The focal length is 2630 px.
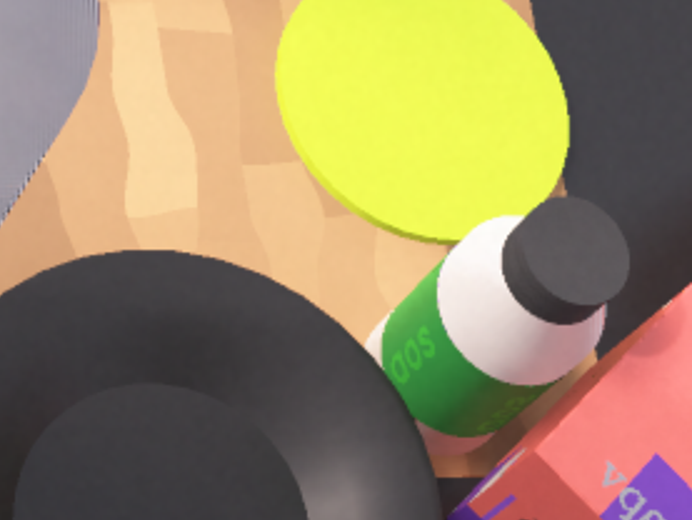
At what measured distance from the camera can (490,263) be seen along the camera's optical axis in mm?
666

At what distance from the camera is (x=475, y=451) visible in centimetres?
72.9

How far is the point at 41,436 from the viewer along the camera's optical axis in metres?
0.68

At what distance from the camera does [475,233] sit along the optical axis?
26.73 inches

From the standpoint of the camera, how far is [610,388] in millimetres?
675

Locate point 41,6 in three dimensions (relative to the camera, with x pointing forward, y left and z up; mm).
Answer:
(431, 49, 41)

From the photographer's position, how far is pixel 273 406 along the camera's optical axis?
703 mm

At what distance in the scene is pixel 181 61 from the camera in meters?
0.75

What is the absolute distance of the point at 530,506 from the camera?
2.220 ft

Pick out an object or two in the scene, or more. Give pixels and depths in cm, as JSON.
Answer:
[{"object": "coaster", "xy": [420, 101], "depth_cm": 76.6}]
